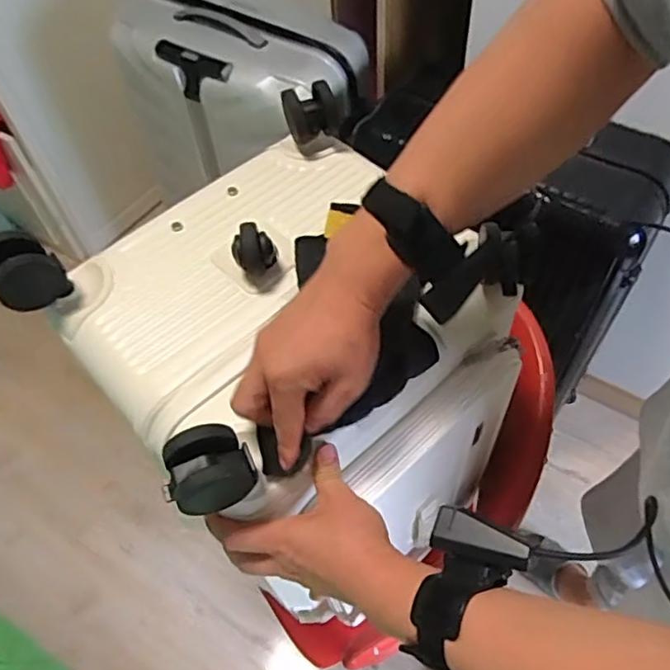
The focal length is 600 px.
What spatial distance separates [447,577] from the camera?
0.379 m

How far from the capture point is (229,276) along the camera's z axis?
60.5cm

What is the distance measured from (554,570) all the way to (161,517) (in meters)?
0.922

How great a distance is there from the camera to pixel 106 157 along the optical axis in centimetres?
192.0

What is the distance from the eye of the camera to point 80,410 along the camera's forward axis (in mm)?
1656

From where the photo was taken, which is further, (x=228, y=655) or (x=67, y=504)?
(x=67, y=504)

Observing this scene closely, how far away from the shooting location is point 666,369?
1334mm

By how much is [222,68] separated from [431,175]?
3.063 feet

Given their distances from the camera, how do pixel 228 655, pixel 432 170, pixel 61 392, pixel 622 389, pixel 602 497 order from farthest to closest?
pixel 61 392, pixel 622 389, pixel 228 655, pixel 602 497, pixel 432 170

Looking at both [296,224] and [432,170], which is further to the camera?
[296,224]

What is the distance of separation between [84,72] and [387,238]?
5.242 feet

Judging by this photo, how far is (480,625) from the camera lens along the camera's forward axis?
33.7 centimetres

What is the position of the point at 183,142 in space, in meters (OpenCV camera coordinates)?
(-0.335, -0.428, 1.462)

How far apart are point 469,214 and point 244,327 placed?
0.246 meters

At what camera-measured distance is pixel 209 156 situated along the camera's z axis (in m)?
1.508

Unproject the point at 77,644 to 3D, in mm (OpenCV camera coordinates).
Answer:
(-556, 681, 1300)

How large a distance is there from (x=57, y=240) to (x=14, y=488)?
0.794 meters

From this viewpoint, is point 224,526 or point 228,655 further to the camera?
point 228,655

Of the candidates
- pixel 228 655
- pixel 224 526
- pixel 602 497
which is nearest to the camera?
pixel 224 526

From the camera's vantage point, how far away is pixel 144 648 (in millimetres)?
1251

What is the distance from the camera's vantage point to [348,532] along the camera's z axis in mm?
430

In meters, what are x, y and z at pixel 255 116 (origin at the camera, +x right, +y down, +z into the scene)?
(-0.144, -0.410, 1.223)

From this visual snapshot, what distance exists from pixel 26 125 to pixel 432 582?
1.776 meters
